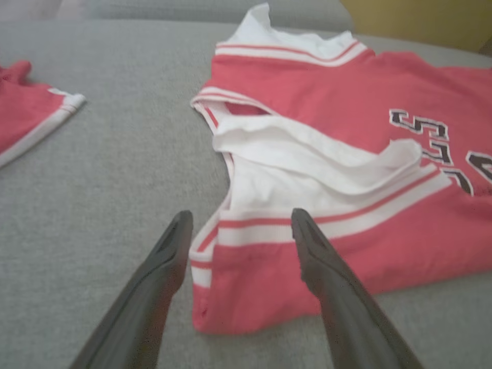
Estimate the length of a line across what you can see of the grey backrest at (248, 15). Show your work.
Actual size: about 52.0 cm
Edges: (87, 15), (349, 15)
Apparent size = 349 - 87 = 262 px
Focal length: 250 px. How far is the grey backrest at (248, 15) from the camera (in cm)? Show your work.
Depth = focal length * actual size / apparent size = 250 * 52.0 / 262 = 49.6 cm
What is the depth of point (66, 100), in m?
0.171
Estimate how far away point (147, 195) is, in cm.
14.5
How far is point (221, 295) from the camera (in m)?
0.112
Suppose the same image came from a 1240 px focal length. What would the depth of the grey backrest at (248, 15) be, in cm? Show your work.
Depth = focal length * actual size / apparent size = 1240 * 52.0 / 262 = 246.1 cm
